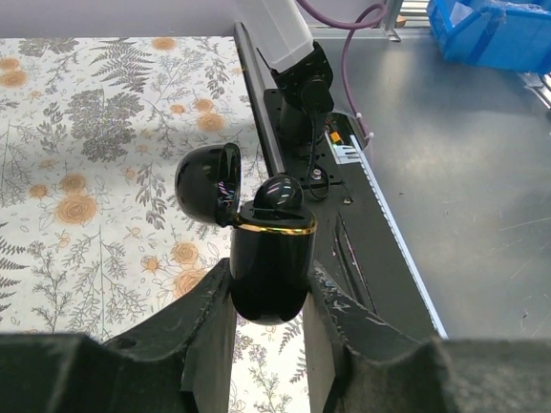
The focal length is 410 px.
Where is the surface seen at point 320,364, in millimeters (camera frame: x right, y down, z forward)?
(10, 34, 86)

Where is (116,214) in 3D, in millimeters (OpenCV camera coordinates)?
(-185, 9, 478)

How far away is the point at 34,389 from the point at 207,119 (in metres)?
0.589

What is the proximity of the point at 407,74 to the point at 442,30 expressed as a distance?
0.117 metres

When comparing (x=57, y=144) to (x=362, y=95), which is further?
(x=362, y=95)

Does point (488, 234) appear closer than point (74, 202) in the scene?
No

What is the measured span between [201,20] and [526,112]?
0.592 metres

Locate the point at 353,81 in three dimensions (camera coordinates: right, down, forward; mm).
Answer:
(131, -209, 691)

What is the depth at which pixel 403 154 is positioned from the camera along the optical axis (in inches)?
23.33

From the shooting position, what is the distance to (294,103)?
1.648ft

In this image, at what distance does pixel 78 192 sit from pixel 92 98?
0.180m

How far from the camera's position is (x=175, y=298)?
0.421 meters

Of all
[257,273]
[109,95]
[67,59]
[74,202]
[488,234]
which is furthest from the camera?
[67,59]

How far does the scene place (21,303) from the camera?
400 mm

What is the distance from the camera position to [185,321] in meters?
0.087

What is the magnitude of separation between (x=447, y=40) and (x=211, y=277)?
0.759 m

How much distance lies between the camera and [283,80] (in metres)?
0.465

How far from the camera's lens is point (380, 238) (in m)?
0.493

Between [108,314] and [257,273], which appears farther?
[108,314]

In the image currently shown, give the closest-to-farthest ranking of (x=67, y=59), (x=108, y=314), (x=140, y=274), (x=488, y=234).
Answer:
(x=108, y=314)
(x=140, y=274)
(x=488, y=234)
(x=67, y=59)

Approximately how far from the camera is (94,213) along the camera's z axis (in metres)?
0.475

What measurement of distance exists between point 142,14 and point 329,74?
0.422 metres

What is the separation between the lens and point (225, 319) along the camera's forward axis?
0.346ft
